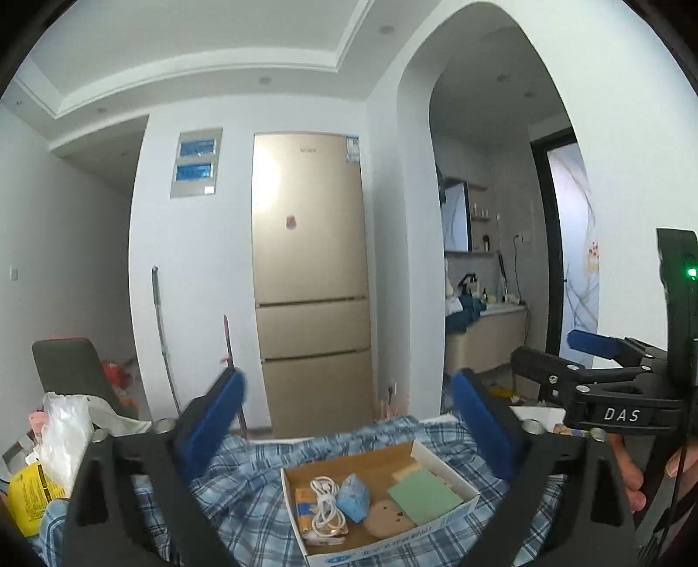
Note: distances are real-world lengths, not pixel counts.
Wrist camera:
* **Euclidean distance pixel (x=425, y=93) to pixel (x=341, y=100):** 69 centimetres
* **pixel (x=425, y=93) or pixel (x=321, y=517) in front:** pixel (x=321, y=517)
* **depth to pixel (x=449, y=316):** 152 centimetres
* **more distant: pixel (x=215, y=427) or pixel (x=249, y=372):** pixel (x=249, y=372)
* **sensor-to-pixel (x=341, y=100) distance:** 167 centimetres
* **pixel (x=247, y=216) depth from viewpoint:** 155 centimetres
